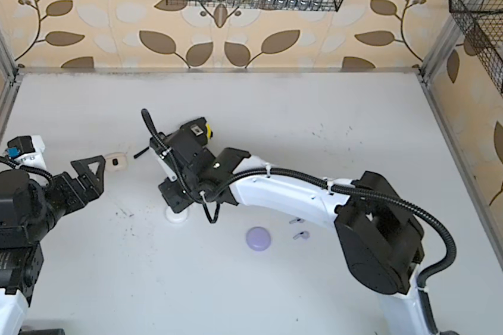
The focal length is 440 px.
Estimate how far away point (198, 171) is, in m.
0.72
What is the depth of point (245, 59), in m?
1.24
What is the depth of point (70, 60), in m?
1.25
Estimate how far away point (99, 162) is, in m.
0.75
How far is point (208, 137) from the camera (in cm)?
105.4
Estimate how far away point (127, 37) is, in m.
1.18
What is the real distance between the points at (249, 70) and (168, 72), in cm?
23.3
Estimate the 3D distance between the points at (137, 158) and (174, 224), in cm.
19.1
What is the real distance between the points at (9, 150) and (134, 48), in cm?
59.5
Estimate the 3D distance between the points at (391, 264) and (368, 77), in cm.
80.0
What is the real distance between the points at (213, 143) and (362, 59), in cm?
51.1
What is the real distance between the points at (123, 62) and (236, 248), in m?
0.62
